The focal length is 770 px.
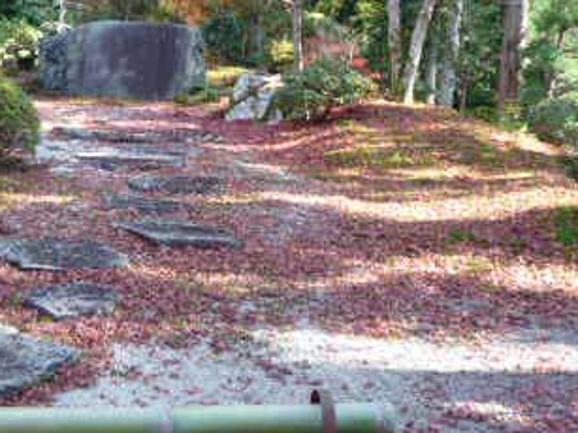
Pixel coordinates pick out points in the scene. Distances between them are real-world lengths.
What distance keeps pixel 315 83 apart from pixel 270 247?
6012 millimetres

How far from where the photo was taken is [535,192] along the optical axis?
8177mm

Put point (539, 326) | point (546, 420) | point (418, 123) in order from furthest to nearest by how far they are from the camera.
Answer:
point (418, 123) > point (539, 326) > point (546, 420)

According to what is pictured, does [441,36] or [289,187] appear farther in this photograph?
[441,36]

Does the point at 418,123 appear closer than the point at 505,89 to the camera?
Yes

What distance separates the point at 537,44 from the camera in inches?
602

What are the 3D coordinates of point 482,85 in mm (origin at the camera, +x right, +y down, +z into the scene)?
(4499, -3116, 18887)

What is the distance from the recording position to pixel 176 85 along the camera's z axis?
14.8 metres

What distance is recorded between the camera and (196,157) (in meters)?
9.45

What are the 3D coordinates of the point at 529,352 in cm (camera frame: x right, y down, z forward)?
(130, 73, 458)

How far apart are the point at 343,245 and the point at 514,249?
1.38 metres

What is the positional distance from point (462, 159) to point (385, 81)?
778 centimetres

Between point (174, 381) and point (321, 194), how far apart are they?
4.75 metres

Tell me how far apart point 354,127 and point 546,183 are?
3.21 metres

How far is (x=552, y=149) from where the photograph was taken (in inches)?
401

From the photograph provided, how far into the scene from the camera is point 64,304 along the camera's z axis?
432 centimetres

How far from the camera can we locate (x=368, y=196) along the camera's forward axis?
8240mm

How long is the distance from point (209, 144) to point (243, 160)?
1.19 metres

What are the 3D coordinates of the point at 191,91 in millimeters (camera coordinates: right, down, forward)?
(-1918, -2458, 14951)

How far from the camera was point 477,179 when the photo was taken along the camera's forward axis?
8794 millimetres

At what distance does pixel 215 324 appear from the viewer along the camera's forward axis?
4412mm

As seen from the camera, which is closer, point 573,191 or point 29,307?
point 29,307

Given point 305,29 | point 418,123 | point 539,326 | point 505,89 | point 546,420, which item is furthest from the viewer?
point 305,29
